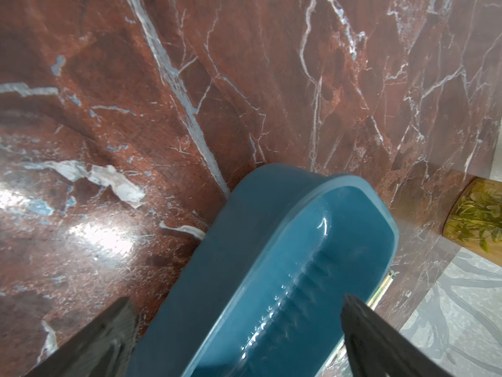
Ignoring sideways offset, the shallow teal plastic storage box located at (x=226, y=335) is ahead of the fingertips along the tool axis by 7 centimeters.
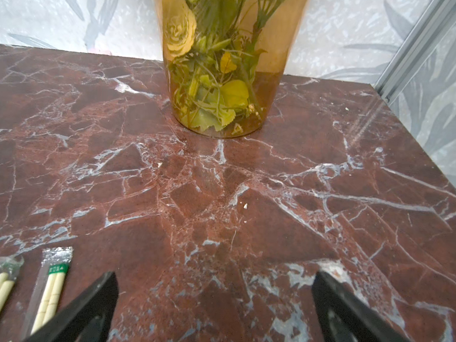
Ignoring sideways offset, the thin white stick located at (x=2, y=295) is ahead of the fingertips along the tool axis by 2 centimeters.
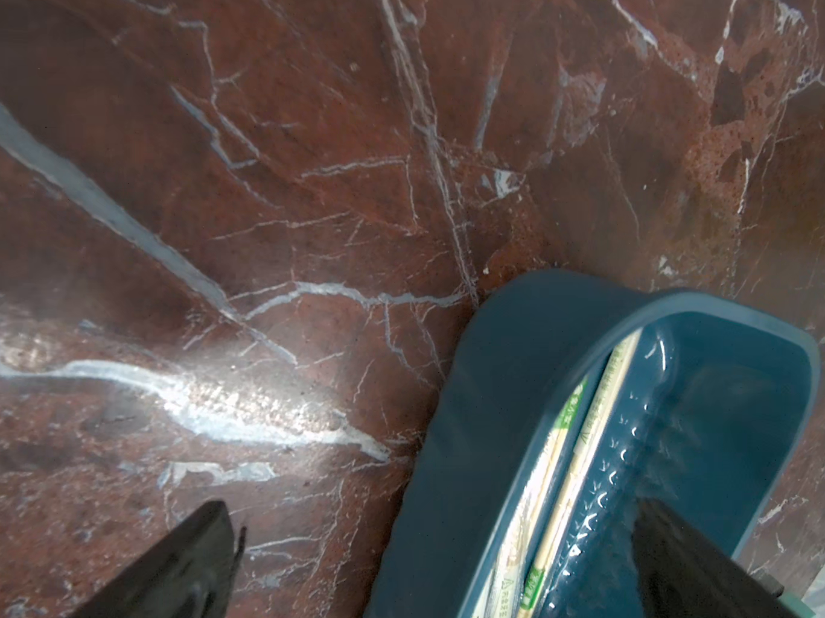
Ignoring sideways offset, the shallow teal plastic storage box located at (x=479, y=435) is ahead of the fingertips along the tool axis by 4 centimeters.
